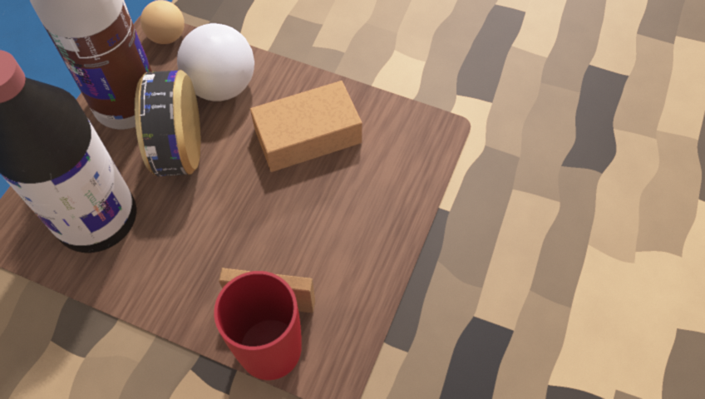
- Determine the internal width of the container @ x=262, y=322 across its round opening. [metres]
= 0.049
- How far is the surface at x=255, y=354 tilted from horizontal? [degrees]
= 90
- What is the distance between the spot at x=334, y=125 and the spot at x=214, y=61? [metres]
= 0.113
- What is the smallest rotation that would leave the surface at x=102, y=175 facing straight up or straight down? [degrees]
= 90
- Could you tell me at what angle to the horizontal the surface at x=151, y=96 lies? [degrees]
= 5
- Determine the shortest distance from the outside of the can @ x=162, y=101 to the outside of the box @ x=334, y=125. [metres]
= 0.046
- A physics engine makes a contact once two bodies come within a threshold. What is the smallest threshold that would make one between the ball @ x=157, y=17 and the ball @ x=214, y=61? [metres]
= 0.031
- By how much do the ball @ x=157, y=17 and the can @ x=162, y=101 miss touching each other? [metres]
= 0.073
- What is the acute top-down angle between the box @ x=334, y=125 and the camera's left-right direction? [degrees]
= 21
